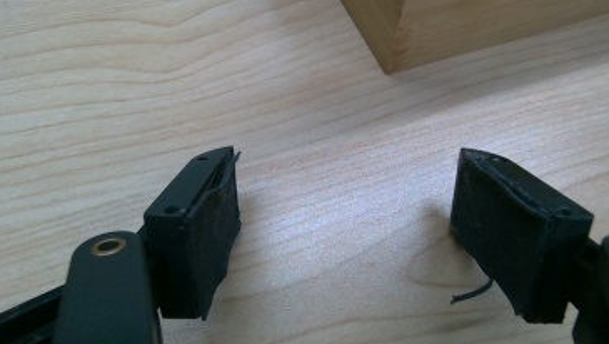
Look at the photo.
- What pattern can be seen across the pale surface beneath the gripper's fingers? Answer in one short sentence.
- It has thin, wavy wood-grain lines.
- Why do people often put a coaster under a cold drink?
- To protect the surface from moisture
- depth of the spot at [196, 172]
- 7.8 cm
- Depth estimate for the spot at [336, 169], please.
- 11.2 cm
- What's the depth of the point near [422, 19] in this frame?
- 11.2 cm
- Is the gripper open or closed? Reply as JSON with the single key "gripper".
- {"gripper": "open"}
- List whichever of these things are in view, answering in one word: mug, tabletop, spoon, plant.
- Tabletop
